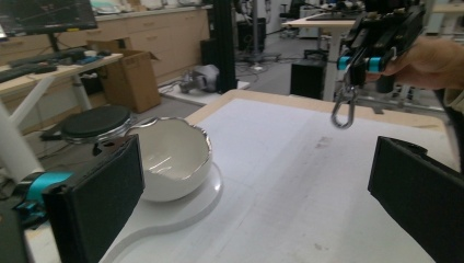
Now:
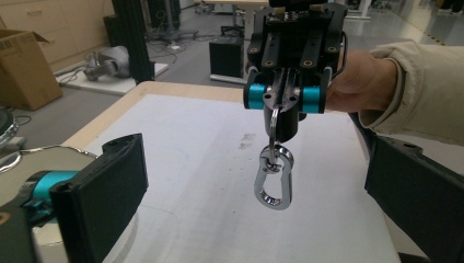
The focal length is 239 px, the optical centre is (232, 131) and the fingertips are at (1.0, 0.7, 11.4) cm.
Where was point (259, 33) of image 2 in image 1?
[355, 29]
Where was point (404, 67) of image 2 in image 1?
out of view
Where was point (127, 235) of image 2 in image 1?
[215, 194]
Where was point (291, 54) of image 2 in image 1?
[372, 40]
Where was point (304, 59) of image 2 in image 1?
[378, 42]
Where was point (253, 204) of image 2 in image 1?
[325, 193]
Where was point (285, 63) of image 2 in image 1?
[365, 44]
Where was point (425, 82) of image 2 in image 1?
out of view
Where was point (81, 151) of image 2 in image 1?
[191, 124]
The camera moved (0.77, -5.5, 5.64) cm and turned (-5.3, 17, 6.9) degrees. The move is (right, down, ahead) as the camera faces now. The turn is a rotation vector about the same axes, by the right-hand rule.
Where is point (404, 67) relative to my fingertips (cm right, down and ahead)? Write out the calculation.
Same point in image 1: out of view, so can't triangulate
Depth ≈ 23.2 cm
Right of the camera ≈ 17.0 cm
Down from the camera ≈ -6.3 cm
Offset = (right, down, depth) − fingertips = (17.0, -6.3, 23.2) − (1.0, 0.7, 11.4) = (16.0, -7.0, 11.8) cm
Between the fingers? no
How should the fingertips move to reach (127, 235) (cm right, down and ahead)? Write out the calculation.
Same point in image 1: (215, 194)
Lens distortion: small
With the camera's turn undone = (215, 194) rotated by (5.3, -17, -6.9) degrees = (148, 180)
Shift in y = 180 − 235 = -55 px
Pixels from centre = 180 − 131 = 49 px
Depth = (focal length × move down − pixels from centre × move ahead) / shift = (239 × (-5.5) − 49 × 5.64) / (-55) = (-1314.5 − 276.36) / (-55) = -1590.86 / (-55) = 28.9 cm
Right of the camera = (x − centre x) × depth / focal length = (127 − 232) × 28.9 / 239 = -12.7 cm
Down from the camera = (y − centre y) × depth / focal length = (235 − 131) × 28.9 / 239 = 12.6 cm
Offset = (right, down, depth) − fingertips = (-12.7, 12.6, 28.9) − (1.0, 0.7, 11.4) = (-13.7, 11.9, 17.5) cm
Between the fingers? no
